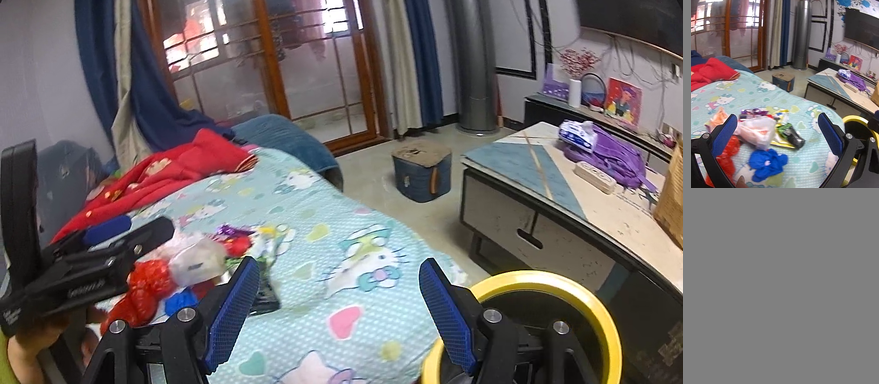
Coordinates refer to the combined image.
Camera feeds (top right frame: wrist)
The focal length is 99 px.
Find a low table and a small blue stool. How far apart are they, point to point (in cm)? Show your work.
Low table: at (844, 91), depth ≈ 75.9 cm
Small blue stool: at (783, 81), depth ≈ 131.5 cm
Difference in the image plane ≈ 54.4 cm
Depth difference = 131.5 − 75.9 = 55.6 cm
Distance = √(difference in the image plane² + depth difference²) = √(54.4² + 55.6²) = 77.8 cm
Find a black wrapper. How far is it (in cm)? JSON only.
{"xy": [795, 136], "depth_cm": 19.7}
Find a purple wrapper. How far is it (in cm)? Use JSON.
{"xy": [752, 112], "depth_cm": 27.2}
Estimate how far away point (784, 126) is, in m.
0.223
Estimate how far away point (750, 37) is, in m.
1.798
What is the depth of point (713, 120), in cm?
19.5
